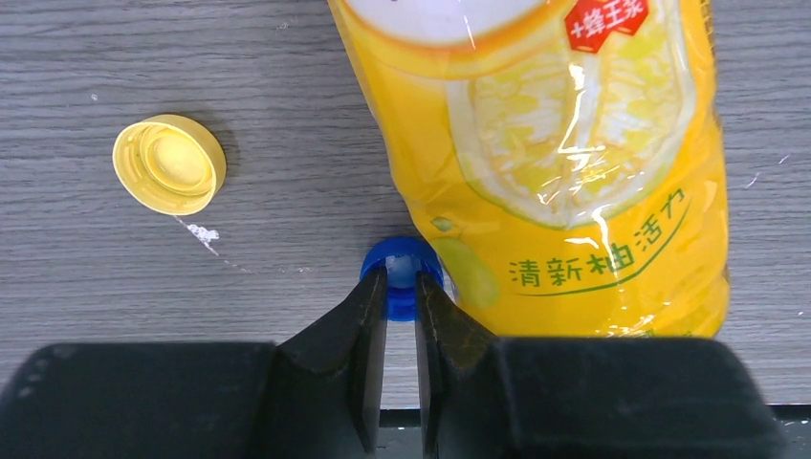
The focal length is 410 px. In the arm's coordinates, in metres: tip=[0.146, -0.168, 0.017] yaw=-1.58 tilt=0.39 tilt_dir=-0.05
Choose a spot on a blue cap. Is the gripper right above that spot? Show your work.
Blue cap: at (403, 258)
Spot straight below the gripper: (396, 281)
Offset right in the image ≈ 0.002 m
Offset up in the image ≈ 0.010 m
Image right, in the arm's axes = (cos(yaw), sin(yaw)) = (cos(-1.58), sin(-1.58)) = (-0.009, -1.000)
Image up, in the arm's axes = (-sin(yaw), cos(yaw)) = (1.000, -0.009)
Move = offset right × image right + offset up × image up = 0.002 × (-0.009, -1.000) + 0.010 × (1.000, -0.009) = (0.010, -0.002) m
Goal = tip + move = (0.146, -0.168) + (0.010, -0.002) = (0.156, -0.170) m
Length of the move = √(0.010² + (-0.002)²) = 0.010 m
Lined up (within 0.02 m)? 0.010 < 0.02, so yes
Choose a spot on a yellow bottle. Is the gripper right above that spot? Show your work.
Yellow bottle: at (574, 172)
Spot straight below the gripper: (396, 281)
Offset right in the image ≈ 0.035 m
Offset up in the image ≈ 0.057 m
Image right, in the arm's axes = (cos(yaw), sin(yaw)) = (cos(-1.58), sin(-1.58)) = (-0.009, -1.000)
Image up, in the arm's axes = (-sin(yaw), cos(yaw)) = (1.000, -0.009)
Move = offset right × image right + offset up × image up = 0.035 × (-0.009, -1.000) + 0.057 × (1.000, -0.009) = (0.057, -0.036) m
Goal = tip + move = (0.146, -0.168) + (0.057, -0.036) = (0.203, -0.204) m
Length of the move = √(0.057² + (-0.036)²) = 0.067 m
Lined up (within 0.02 m)? 0.067 ≥ 0.02, so no
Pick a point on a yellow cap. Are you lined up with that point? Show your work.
Yellow cap: at (169, 163)
Spot straight below the gripper: (396, 281)
Offset right in the image ≈ -0.074 m
Offset up in the image ≈ 0.042 m
Image right, in the arm's axes = (cos(yaw), sin(yaw)) = (cos(-1.58), sin(-1.58)) = (-0.009, -1.000)
Image up, in the arm's axes = (-sin(yaw), cos(yaw)) = (1.000, -0.009)
Move = offset right × image right + offset up × image up = -0.074 × (-0.009, -1.000) + 0.042 × (1.000, -0.009) = (0.043, 0.074) m
Goal = tip + move = (0.146, -0.168) + (0.043, 0.074) = (0.189, -0.094) m
Length of the move = √(0.043² + 0.074²) = 0.086 m
Lined up (within 0.02 m)? 0.086 ≥ 0.02, so no
